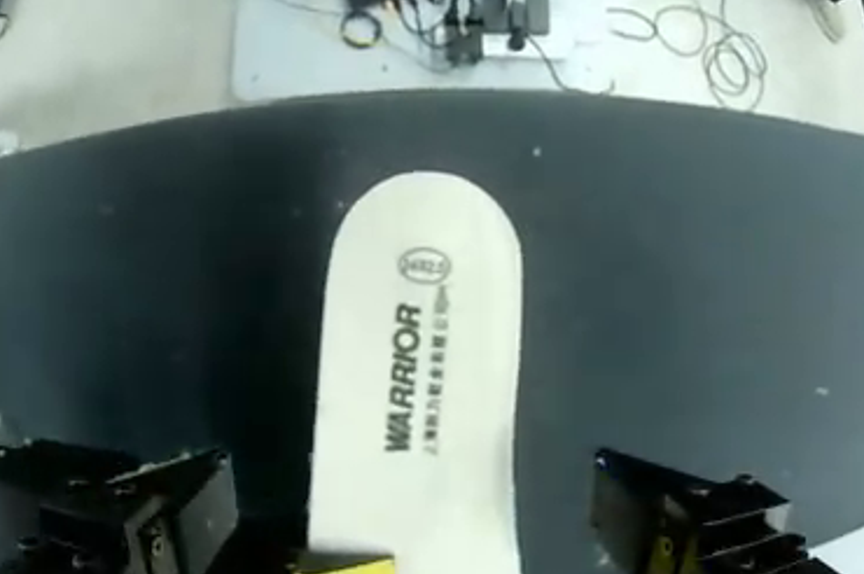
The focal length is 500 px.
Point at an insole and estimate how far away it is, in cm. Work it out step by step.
Location: (419, 379)
Edges: (314, 453), (512, 453)
Span in pixels = 512 − 314 = 198 px
Physical span ≈ 6.9 cm
Depth = focal length × physical span ÷ span in pixels = 500 × 6.9 ÷ 198 = 17.4 cm
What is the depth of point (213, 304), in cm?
31.2
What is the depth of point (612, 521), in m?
0.089
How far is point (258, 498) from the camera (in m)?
0.327
